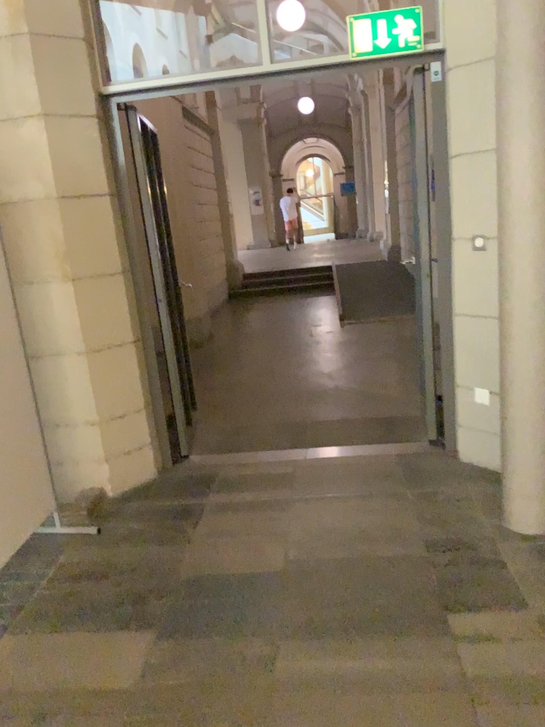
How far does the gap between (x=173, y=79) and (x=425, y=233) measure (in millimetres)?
1616

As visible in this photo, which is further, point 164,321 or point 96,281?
point 164,321

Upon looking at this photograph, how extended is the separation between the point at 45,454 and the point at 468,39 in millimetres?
2989

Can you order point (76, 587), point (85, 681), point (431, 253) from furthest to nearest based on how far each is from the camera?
point (431, 253) > point (76, 587) > point (85, 681)

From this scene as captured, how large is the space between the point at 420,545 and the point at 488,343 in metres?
1.00

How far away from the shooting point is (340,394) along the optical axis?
15.6 feet

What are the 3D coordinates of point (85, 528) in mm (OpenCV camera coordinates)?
(-957, 847, 3061)

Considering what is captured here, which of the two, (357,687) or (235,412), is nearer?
(357,687)

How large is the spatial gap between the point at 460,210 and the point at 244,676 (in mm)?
2336

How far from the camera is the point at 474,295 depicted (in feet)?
9.77

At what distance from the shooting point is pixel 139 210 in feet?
11.4

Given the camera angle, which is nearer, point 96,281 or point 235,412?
point 96,281

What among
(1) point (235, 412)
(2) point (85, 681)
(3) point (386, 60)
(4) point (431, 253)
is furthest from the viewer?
(1) point (235, 412)

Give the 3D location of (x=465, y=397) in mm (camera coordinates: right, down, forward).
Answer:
(1034, 195, 3246)

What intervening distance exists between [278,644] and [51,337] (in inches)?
79.5

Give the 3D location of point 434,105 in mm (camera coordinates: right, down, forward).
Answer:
(852, -1357, 3193)

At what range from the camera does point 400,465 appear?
344 cm

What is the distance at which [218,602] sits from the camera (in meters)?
2.35

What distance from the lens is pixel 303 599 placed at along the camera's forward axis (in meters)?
2.32

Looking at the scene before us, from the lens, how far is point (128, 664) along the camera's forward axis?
207 cm

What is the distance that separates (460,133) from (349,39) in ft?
2.49

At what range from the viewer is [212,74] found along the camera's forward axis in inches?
125

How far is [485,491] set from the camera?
300 cm
